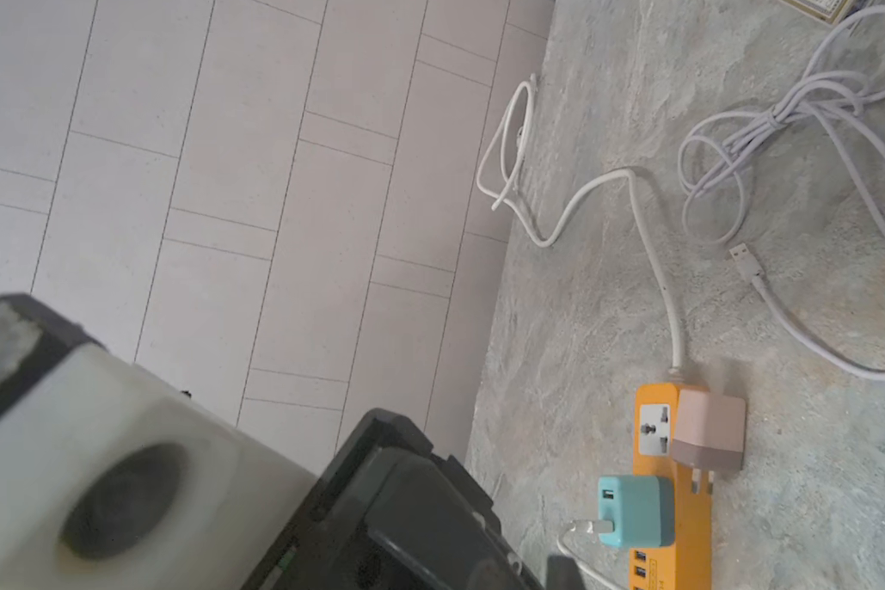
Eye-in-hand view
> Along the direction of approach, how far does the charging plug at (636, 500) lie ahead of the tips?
Estimated 0.209 metres.
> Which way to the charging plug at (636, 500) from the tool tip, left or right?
The charging plug at (636, 500)? right.
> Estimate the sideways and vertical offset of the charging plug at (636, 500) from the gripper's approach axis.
You'd move 0.072 metres to the right and 0.215 metres down.
